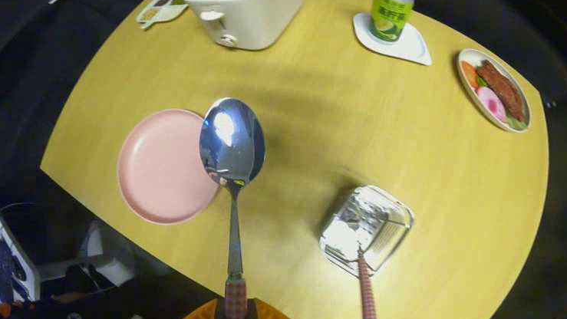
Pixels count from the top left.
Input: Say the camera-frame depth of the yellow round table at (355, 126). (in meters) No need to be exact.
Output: 0.37 m
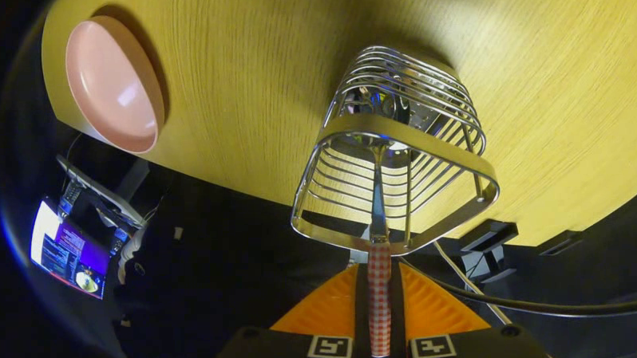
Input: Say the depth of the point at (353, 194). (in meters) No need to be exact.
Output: 0.28 m
